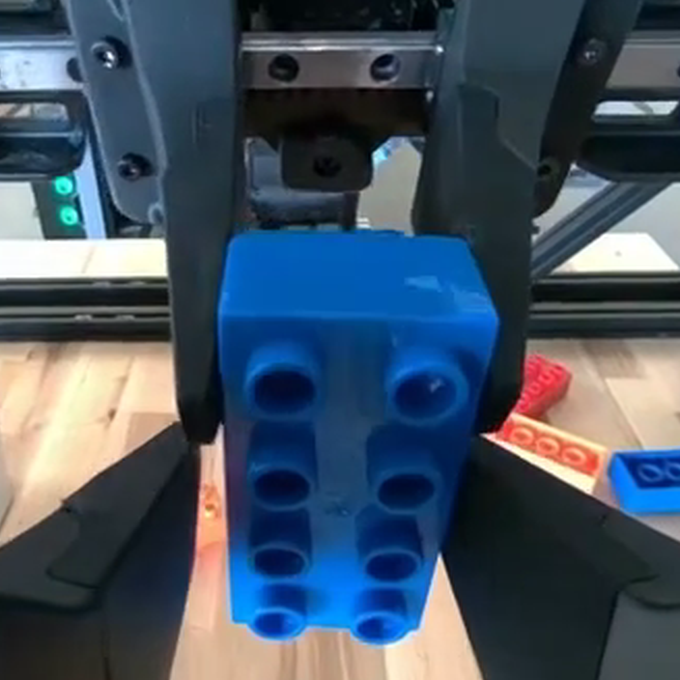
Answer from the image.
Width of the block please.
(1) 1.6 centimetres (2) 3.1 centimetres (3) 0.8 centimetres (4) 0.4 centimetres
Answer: (2) 3.1 centimetres
